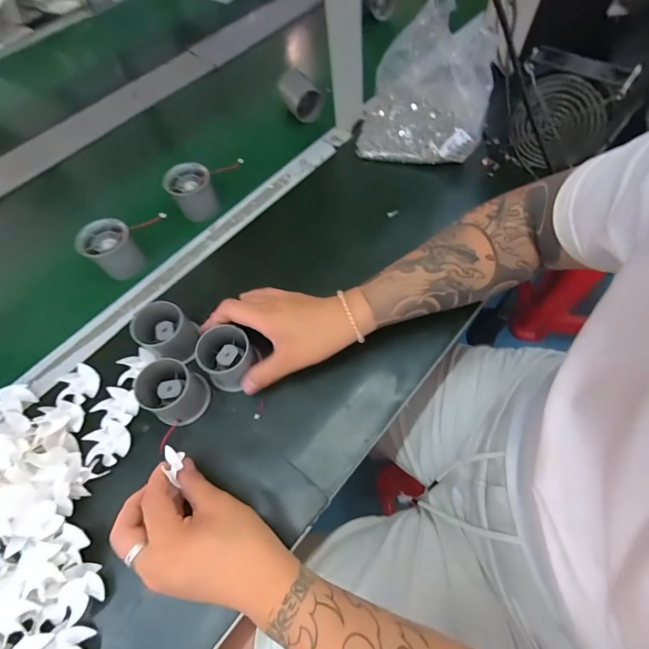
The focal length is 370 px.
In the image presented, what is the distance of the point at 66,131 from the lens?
2.131 ft

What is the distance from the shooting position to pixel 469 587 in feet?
1.232

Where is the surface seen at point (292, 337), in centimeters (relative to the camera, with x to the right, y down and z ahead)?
(-2.9, 1.3, 36.6)

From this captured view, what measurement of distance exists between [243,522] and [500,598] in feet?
0.893

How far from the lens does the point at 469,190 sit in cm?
51.6

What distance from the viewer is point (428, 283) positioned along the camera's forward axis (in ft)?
1.203

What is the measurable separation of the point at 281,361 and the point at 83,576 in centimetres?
24.1

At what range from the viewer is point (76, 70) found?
0.969 m

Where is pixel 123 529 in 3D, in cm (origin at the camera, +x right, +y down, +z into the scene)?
(-15.2, 15.8, 29.3)

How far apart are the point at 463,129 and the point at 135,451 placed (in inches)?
21.88

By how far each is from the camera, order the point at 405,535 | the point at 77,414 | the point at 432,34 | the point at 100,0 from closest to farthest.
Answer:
the point at 77,414, the point at 405,535, the point at 432,34, the point at 100,0

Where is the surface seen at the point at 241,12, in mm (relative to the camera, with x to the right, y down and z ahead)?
(-182, -707, 874)

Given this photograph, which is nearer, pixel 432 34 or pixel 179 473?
pixel 179 473

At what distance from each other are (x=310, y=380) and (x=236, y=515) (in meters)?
0.141

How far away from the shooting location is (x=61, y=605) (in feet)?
1.021

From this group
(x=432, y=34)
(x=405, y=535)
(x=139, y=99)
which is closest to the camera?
(x=405, y=535)

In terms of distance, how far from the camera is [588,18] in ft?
1.735

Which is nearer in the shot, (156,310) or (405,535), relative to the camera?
(156,310)

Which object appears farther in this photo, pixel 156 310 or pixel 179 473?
pixel 156 310

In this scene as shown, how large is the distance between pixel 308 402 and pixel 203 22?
3.336ft

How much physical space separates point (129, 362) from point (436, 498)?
0.406 metres

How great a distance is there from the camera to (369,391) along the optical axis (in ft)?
1.256

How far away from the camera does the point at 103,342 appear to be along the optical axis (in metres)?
0.436
